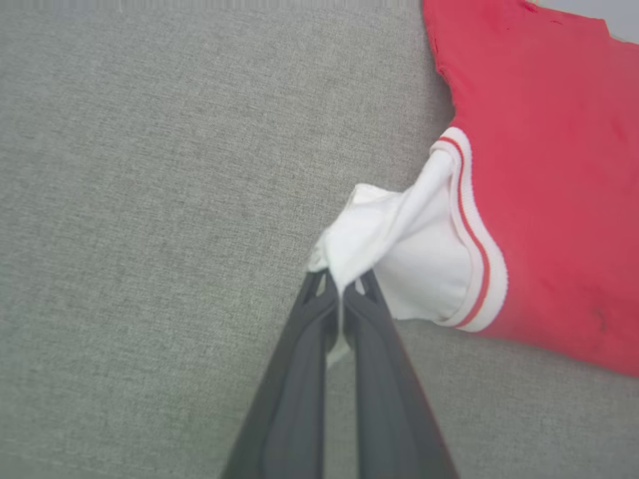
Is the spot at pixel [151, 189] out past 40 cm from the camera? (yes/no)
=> No.
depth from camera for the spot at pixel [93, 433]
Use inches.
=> About 6 in.
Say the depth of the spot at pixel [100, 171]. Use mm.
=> About 175 mm.
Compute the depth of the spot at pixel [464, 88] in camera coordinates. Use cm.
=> About 22 cm.
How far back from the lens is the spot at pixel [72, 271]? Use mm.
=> About 160 mm.
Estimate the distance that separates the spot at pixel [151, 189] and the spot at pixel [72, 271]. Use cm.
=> About 5 cm.
